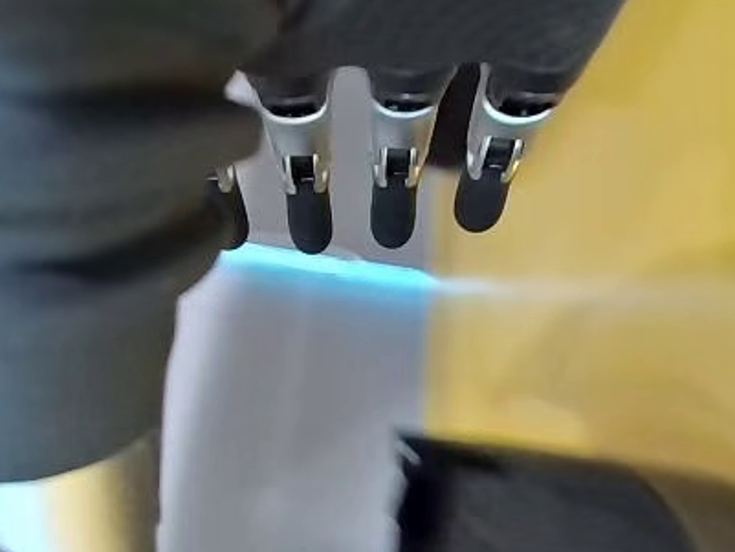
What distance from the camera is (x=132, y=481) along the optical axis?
0.076m

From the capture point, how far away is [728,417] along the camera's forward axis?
20.4 cm

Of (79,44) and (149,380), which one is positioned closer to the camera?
(79,44)

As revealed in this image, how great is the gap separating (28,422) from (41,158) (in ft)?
0.103

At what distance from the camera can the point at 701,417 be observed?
213 millimetres

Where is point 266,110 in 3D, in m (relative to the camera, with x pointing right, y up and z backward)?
(-0.025, 0.041, -0.152)

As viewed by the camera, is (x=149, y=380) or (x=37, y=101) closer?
(x=37, y=101)

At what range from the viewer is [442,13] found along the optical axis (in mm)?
82

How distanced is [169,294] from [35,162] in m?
0.019

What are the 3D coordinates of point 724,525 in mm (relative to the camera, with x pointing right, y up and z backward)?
(101, -70, -157)

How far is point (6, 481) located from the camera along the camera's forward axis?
6.7 centimetres

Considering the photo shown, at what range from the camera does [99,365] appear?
0.064 meters

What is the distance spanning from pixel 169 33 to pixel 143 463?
2.10 inches

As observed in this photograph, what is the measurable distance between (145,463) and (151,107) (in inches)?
1.87

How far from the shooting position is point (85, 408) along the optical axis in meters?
0.066

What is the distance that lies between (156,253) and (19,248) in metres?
0.012

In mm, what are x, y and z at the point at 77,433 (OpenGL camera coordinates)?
(-35, -19, -68)

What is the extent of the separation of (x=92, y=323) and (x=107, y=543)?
3.7 centimetres

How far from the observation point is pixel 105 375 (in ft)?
0.213

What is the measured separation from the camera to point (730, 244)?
22.0 cm
